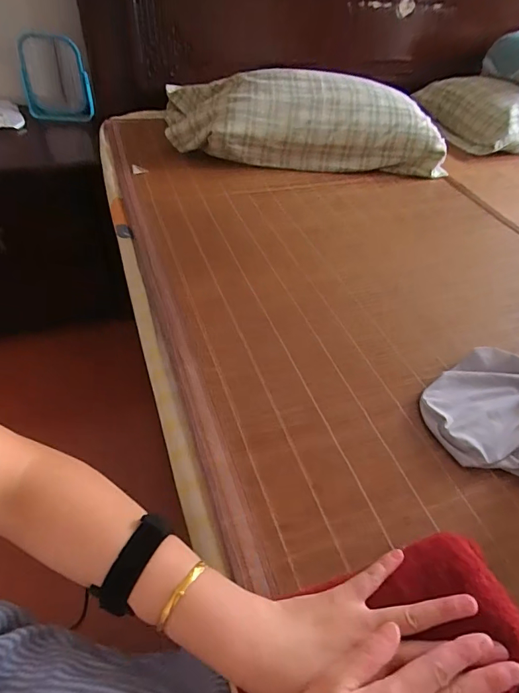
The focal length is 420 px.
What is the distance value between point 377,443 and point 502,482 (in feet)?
0.452

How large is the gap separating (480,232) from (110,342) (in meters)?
0.999

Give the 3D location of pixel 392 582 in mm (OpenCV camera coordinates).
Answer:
(105, 186, 329)

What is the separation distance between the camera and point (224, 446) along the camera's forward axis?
46.8 cm

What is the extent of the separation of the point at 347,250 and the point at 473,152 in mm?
674

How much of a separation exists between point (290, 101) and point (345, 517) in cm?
88.2

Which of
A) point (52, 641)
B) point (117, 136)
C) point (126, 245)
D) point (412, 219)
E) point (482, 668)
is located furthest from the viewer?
point (117, 136)

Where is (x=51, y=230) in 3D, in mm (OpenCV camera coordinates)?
(-491, -273, 988)

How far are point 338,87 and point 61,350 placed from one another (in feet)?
3.355

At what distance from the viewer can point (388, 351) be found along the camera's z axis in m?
0.587

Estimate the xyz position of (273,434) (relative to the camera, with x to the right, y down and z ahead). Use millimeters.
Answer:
(16, 101, 483)

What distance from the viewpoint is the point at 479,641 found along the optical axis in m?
0.279

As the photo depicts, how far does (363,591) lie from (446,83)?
150.5 cm

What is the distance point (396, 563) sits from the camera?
335 mm

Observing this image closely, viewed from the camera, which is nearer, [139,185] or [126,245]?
[126,245]

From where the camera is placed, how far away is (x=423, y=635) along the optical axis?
0.298 meters

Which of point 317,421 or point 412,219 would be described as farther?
point 412,219

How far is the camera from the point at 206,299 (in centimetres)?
65.2

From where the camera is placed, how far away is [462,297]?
688 mm

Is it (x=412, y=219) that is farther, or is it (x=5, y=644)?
(x=412, y=219)

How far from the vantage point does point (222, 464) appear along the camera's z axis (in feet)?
1.491

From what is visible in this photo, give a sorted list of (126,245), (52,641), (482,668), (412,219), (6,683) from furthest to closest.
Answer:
(412,219) → (126,245) → (52,641) → (6,683) → (482,668)

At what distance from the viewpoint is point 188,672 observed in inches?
15.95
